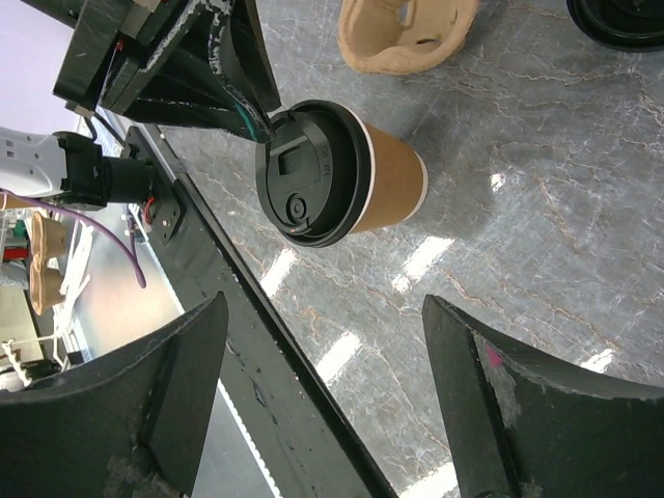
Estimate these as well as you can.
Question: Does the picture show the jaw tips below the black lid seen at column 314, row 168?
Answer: Yes.

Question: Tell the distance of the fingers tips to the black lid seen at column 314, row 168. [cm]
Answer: Around 10.4 centimetres to the black lid seen at column 314, row 168.

